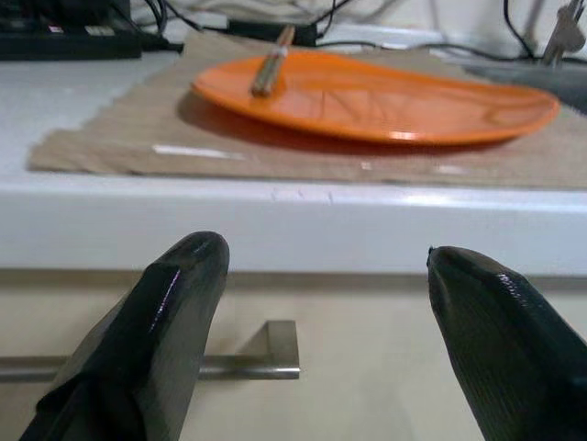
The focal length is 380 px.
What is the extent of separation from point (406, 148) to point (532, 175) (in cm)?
6.1

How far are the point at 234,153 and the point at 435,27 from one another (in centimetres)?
62.5

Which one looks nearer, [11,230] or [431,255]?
[431,255]

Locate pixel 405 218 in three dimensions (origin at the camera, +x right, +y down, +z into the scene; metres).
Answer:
(0.045, 0.000, 0.153)

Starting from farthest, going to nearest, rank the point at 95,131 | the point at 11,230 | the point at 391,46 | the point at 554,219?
the point at 391,46
the point at 95,131
the point at 554,219
the point at 11,230

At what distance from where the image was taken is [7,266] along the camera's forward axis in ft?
0.485

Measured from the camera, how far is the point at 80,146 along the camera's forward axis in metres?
0.166

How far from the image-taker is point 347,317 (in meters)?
0.197

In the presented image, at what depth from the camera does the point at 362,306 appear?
0.636 ft

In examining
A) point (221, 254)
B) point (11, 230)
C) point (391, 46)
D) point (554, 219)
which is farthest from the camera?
point (391, 46)

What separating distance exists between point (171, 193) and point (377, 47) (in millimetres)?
582

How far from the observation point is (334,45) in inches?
23.51

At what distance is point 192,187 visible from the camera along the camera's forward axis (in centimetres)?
14.6

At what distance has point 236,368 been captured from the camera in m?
0.182

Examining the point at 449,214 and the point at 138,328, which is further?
the point at 449,214

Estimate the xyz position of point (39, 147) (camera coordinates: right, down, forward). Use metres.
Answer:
(-0.113, -0.031, 0.163)

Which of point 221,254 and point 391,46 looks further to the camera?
point 391,46

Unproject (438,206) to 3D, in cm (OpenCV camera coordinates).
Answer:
(5.9, -0.5, 15.4)

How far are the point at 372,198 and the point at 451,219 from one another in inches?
1.39

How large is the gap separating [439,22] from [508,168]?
0.574m

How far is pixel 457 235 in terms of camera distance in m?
0.159

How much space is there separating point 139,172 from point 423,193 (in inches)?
4.64

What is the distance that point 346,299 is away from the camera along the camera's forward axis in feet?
0.623
